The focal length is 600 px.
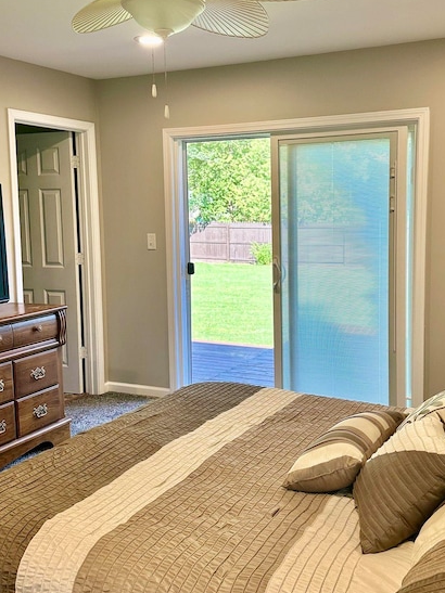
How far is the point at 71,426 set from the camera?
4249 mm

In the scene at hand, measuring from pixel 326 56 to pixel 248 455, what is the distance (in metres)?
2.88

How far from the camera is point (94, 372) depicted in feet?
16.6

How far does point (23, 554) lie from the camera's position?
1579 millimetres

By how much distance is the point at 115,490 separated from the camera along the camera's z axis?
1.85 metres

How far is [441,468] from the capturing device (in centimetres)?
147

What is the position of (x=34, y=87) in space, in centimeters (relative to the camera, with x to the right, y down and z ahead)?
(-132, -147, 428)

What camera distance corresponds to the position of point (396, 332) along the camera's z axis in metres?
3.96

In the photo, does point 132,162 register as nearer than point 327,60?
No

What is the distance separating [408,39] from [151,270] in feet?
8.19

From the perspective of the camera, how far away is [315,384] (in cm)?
432

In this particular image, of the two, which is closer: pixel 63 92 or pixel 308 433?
pixel 308 433

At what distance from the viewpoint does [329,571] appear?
1405 millimetres

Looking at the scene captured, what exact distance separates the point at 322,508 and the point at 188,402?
1.07 m

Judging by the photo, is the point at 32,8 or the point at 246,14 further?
the point at 32,8

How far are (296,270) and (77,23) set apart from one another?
2.37m

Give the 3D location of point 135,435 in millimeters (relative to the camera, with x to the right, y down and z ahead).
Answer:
(-322, 514, 2294)

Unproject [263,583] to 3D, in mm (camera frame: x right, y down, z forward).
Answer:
(93, 642, 1376)

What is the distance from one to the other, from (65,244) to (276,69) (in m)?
2.16

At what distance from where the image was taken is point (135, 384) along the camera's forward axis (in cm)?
501

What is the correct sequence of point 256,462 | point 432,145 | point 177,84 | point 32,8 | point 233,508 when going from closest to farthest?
point 233,508 < point 256,462 < point 32,8 < point 432,145 < point 177,84

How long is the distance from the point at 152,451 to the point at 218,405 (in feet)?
1.78

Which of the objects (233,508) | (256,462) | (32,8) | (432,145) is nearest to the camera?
(233,508)
